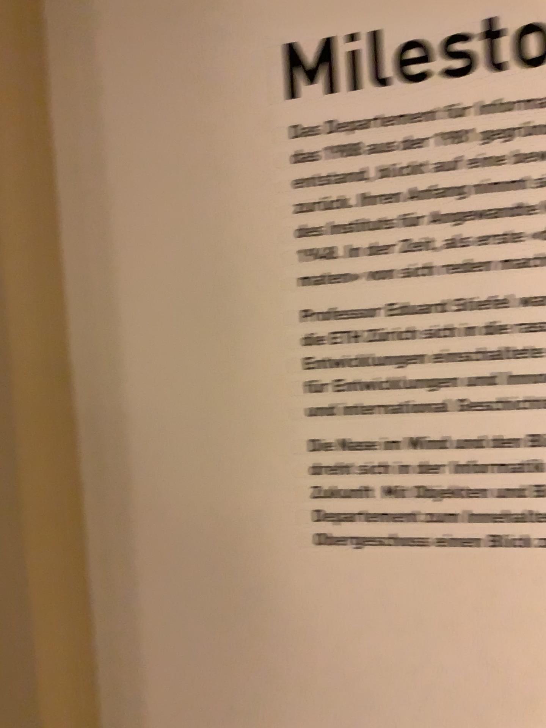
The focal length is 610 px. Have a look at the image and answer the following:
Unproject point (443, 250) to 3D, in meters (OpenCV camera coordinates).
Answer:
(0.22, -0.14, 0.79)

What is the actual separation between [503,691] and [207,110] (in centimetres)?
87

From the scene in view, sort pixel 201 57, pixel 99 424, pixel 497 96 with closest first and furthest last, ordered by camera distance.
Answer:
pixel 497 96 → pixel 201 57 → pixel 99 424

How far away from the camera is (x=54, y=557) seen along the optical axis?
83cm

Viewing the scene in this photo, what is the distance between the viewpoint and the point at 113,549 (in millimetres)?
902

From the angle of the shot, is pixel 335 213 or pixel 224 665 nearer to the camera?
pixel 335 213

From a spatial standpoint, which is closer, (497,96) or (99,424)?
(497,96)

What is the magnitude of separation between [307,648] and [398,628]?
131mm

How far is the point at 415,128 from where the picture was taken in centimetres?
79

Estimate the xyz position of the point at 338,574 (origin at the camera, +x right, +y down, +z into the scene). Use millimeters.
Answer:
(92, 300, 839)

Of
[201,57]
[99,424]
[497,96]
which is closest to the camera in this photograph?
[497,96]

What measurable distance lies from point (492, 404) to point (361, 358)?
0.61 feet

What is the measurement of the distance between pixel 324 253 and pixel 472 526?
1.34ft

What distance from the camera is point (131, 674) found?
909 millimetres

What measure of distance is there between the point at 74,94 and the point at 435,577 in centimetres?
84

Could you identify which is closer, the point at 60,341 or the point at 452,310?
the point at 452,310

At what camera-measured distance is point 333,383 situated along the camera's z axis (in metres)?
0.83

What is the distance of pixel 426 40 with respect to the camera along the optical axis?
78 cm

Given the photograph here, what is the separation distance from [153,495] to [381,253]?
0.47m

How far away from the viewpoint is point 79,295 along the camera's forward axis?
886mm

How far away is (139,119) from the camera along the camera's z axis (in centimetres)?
86

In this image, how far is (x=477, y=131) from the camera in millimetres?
771

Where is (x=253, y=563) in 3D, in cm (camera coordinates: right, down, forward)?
(-3, 29, 86)
